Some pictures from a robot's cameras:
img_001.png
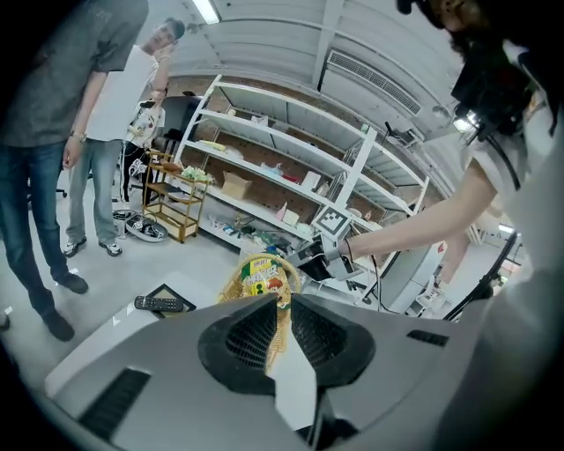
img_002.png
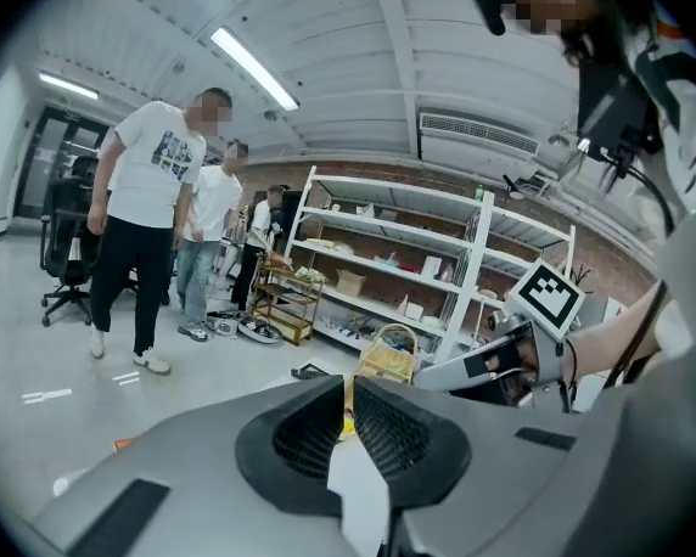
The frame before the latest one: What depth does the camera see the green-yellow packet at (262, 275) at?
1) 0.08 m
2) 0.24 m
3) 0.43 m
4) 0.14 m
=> 2)
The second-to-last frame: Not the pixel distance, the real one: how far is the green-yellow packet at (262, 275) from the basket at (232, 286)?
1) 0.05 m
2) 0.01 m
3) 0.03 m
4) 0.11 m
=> 4)
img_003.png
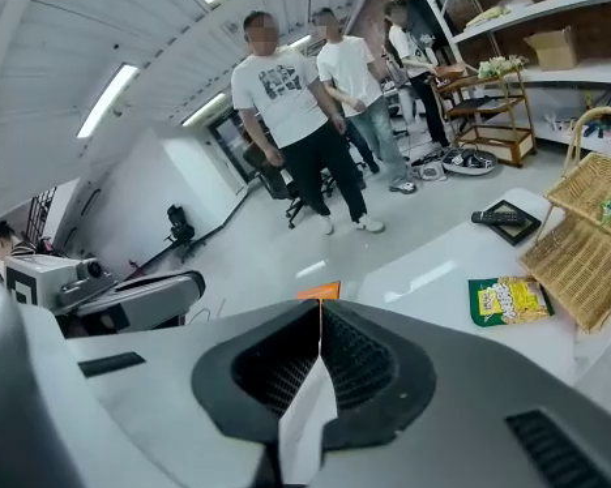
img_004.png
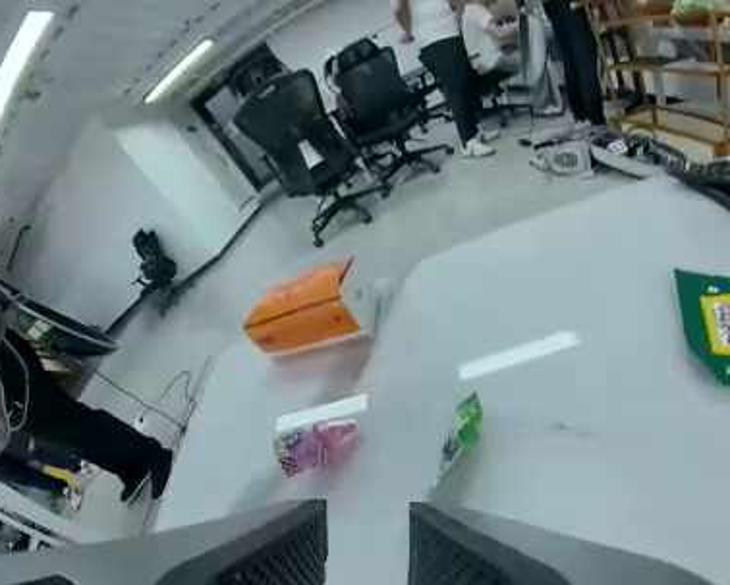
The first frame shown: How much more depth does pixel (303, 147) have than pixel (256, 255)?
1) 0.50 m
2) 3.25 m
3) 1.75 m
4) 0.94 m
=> 4)
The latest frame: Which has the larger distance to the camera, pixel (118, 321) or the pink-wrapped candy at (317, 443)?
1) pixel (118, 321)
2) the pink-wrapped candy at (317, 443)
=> 1)
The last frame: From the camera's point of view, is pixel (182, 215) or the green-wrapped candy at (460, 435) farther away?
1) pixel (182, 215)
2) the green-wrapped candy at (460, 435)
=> 1)
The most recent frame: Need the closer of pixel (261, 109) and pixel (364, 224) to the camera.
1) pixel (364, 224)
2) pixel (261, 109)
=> 2)
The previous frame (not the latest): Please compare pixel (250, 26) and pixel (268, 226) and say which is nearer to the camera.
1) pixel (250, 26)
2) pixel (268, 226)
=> 1)
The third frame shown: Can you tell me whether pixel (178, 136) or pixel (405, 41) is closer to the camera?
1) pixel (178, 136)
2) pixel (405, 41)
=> 2)
